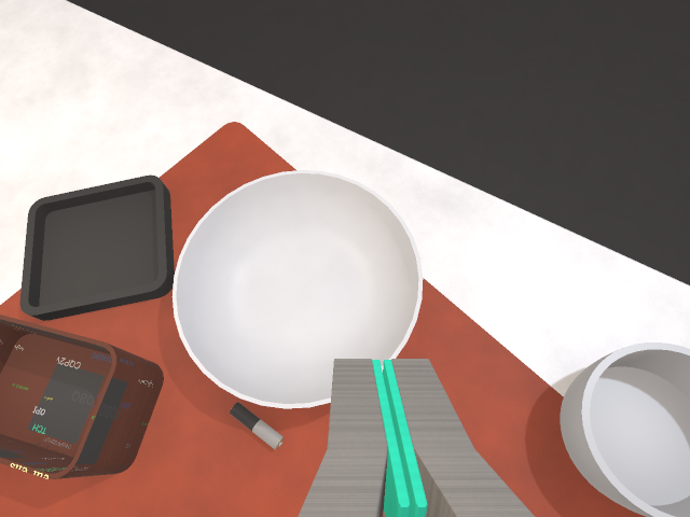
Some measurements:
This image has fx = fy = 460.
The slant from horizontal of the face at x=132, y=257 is 0 deg.
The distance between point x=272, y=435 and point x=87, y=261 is 9.1 inches.
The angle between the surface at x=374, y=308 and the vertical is 57 deg.
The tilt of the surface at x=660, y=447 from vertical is 90 deg.
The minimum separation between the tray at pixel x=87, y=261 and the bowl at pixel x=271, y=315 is 1.2 inches.
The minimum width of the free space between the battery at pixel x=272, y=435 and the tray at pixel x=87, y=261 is 4.5 inches.
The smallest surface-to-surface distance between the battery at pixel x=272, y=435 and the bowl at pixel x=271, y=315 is 1.0 inches.
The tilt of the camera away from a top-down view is 23 deg.
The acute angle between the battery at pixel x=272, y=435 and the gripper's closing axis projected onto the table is 35 deg.
